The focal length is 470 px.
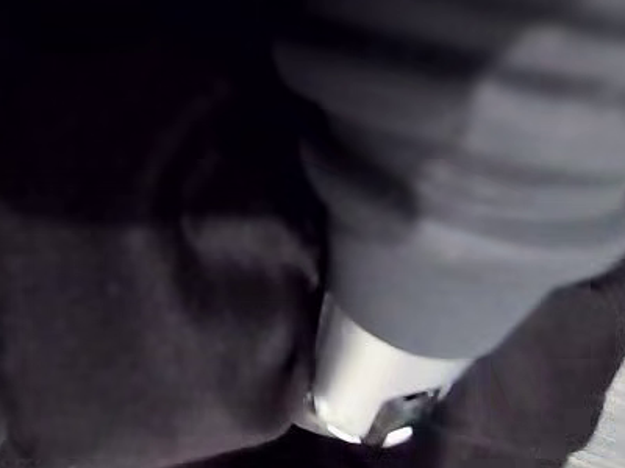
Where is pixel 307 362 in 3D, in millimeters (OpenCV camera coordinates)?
(-1, 22, 80)

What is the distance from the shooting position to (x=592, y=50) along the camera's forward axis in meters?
0.053

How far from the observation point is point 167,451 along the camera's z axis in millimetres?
77

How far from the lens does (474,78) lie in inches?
2.16

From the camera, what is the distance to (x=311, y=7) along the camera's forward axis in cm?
6.2

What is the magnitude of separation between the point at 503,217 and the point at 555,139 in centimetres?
1.0

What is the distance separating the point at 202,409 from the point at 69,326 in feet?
0.086

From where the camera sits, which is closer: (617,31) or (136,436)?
(617,31)

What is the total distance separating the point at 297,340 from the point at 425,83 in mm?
43

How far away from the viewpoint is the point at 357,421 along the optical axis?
0.079 m

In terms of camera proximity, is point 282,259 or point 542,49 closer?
point 542,49

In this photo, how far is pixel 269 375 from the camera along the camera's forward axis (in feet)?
0.247

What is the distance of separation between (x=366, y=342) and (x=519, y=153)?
35mm

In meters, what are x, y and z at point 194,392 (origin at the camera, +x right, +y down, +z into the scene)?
(-0.019, 0.025, 0.073)

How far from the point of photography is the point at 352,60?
0.199 feet

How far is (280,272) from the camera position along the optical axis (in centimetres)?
7.5

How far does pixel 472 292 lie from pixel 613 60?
30mm

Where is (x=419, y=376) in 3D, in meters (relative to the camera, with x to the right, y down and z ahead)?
(0.016, 0.022, 0.074)

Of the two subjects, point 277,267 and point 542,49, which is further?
point 277,267

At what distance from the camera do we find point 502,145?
0.056 meters
